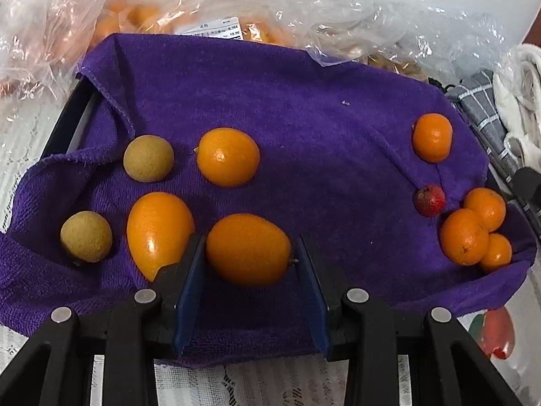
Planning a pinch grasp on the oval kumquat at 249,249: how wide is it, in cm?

About 3.4 cm

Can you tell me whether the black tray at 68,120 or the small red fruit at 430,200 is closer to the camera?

The black tray

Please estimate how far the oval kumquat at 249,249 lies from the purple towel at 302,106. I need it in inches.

About 6.0 in

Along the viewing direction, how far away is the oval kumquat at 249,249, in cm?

About 10.7 cm

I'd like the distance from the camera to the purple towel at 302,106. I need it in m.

About 0.228 m

